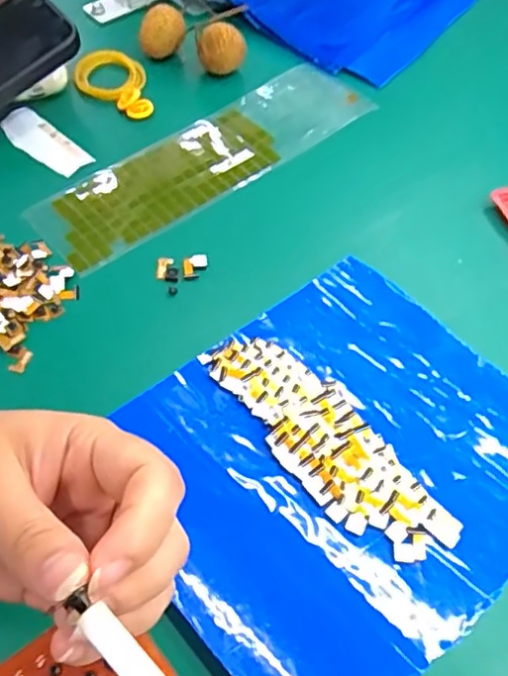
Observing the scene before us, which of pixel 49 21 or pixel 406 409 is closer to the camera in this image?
pixel 406 409

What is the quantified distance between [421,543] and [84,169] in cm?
32.9

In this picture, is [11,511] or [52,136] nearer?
[11,511]

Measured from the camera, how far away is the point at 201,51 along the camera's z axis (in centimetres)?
51.3

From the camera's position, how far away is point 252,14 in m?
0.55

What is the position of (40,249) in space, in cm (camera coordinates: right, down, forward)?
(-14.0, -5.5, 39.3)

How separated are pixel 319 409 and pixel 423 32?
39.0cm

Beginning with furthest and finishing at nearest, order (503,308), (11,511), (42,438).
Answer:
(503,308)
(42,438)
(11,511)

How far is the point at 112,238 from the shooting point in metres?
0.41

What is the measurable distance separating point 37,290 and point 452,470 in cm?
25.9

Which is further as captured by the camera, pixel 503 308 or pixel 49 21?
pixel 49 21

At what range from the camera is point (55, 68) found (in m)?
0.46

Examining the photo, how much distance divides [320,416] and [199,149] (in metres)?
0.24

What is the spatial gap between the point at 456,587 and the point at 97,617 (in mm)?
213

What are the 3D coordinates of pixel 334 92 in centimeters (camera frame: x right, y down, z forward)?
(5.6, -18.5, 52.1)

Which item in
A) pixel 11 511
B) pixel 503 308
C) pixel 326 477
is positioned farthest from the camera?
pixel 503 308

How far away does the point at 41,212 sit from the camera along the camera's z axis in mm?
417

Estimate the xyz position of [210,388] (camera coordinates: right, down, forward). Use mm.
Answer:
(-27, 31, 349)

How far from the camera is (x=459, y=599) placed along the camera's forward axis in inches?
11.55

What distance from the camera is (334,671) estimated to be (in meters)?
0.27

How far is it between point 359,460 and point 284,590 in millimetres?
79

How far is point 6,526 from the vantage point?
0.515 ft

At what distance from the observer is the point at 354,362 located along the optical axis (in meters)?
0.37
